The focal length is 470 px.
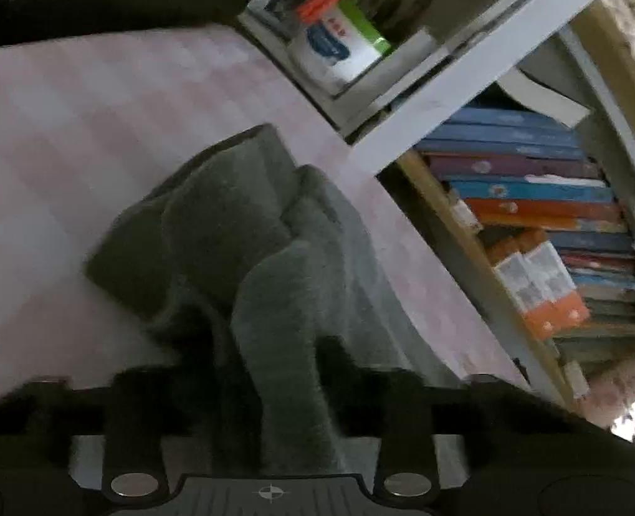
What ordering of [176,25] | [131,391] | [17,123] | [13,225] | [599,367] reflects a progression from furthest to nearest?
[599,367] > [176,25] > [17,123] > [13,225] > [131,391]

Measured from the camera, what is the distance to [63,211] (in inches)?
5.93

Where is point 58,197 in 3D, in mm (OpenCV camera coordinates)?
(-94, -22, 151)

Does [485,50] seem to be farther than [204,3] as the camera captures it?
Yes

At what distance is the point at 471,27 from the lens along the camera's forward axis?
0.468m

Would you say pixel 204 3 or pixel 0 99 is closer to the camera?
pixel 0 99

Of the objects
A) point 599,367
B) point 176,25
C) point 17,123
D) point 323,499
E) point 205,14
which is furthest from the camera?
point 599,367

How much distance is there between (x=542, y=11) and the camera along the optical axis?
382 millimetres

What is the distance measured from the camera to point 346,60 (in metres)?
0.500

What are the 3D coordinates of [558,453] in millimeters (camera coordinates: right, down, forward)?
(41, 33, 66)

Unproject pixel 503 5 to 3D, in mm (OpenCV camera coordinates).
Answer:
(218, -280, 444)

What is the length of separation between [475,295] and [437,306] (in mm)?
227

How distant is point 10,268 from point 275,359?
0.089m

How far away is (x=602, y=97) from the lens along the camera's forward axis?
524 mm

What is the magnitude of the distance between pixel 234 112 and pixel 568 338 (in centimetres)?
59.8

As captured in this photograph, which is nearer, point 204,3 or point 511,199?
point 204,3

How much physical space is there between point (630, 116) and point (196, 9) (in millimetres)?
546

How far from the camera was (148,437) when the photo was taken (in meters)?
0.071

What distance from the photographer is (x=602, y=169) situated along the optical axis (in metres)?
0.535

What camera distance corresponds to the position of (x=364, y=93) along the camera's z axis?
1.746 feet

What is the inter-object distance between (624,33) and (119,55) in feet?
1.640

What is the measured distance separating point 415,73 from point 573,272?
1.158ft

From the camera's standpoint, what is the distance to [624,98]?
0.482 metres
